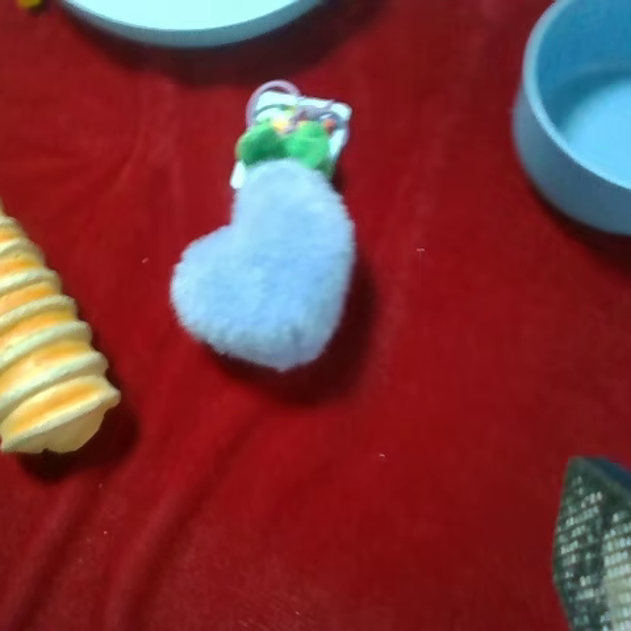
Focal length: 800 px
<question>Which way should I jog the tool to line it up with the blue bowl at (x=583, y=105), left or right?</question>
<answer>Right</answer>
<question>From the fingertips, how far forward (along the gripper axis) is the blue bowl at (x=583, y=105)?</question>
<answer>Approximately 30.5 cm</answer>
